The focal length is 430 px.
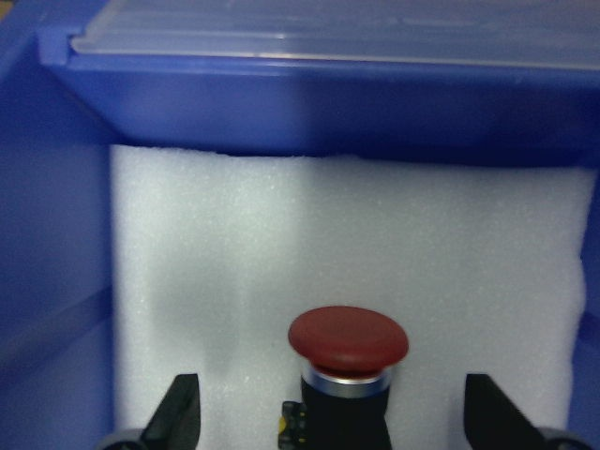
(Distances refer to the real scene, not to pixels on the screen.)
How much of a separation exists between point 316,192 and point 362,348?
0.057 metres

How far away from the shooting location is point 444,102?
0.415ft

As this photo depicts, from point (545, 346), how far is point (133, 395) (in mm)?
159

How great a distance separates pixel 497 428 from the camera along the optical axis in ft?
0.397

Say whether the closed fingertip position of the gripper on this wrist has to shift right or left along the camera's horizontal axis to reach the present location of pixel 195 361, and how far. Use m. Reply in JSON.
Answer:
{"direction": "left", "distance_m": 0.054}

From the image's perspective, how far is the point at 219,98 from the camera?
13.0 cm

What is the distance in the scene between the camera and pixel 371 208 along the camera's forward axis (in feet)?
0.518

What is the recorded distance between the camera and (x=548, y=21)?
12.5 centimetres

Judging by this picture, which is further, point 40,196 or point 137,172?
point 137,172

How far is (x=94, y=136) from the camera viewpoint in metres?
0.146

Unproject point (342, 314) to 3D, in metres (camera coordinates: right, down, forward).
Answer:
(0.014, 0.031, 0.153)

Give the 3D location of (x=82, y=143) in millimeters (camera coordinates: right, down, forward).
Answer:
(-71, -27, 140)

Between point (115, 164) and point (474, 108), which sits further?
point (115, 164)

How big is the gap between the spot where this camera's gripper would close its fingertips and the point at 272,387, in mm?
26

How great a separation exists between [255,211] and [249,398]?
0.074m

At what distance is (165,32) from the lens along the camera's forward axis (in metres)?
0.121

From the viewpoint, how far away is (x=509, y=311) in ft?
0.531

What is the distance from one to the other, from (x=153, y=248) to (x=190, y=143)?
1.63 inches

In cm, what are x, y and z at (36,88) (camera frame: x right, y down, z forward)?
(-7.2, -3.7, 11.7)

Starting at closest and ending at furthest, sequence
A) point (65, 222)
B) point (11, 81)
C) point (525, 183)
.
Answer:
point (11, 81) → point (65, 222) → point (525, 183)

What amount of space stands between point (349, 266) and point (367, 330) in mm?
27

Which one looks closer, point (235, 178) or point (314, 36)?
point (314, 36)

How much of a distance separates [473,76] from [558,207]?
0.069 metres

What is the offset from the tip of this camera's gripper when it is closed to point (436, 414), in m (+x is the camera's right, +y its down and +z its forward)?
(0.040, 0.016, 0.009)

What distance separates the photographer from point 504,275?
0.160 meters

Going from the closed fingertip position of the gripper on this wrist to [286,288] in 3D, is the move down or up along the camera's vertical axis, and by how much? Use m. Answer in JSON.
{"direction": "up", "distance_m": 0.034}

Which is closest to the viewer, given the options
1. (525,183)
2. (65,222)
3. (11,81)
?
(11,81)
